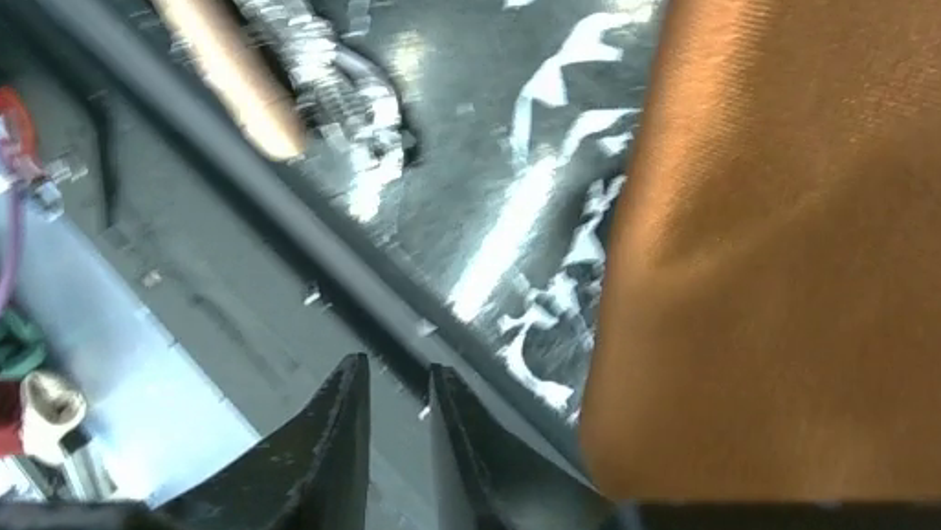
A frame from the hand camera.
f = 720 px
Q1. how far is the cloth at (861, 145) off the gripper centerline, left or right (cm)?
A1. Right by 5 cm

